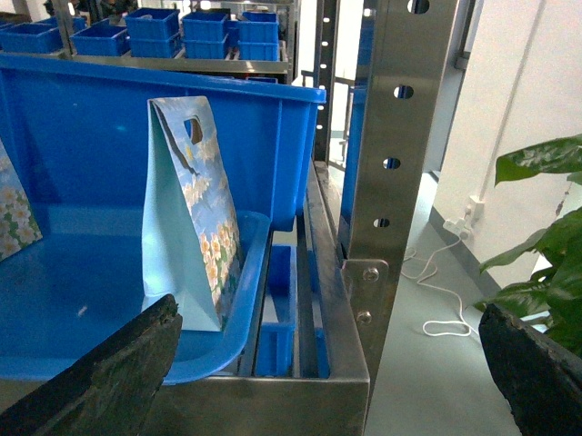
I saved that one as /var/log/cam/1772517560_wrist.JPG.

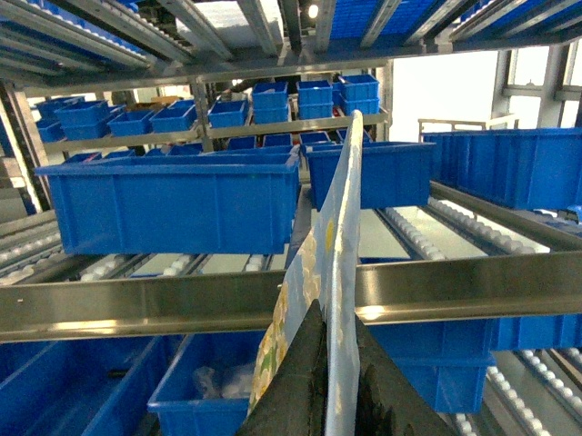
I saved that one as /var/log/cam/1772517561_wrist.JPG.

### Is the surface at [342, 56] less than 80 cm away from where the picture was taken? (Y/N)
N

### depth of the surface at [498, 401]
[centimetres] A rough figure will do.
106 cm

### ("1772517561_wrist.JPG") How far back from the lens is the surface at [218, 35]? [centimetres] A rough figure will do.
101 cm

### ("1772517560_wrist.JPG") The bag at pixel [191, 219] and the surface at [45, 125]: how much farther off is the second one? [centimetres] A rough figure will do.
15 cm

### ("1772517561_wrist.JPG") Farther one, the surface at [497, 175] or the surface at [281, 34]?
the surface at [281, 34]

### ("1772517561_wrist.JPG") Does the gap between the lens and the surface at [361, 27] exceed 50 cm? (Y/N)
Y

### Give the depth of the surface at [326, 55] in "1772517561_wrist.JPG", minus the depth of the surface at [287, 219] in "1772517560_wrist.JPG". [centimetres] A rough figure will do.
76 cm

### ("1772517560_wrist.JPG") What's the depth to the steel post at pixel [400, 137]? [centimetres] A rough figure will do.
25 cm

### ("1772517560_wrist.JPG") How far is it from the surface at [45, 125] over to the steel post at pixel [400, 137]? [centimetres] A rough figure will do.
36 cm

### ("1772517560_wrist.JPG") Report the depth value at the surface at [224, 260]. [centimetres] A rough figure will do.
28 cm

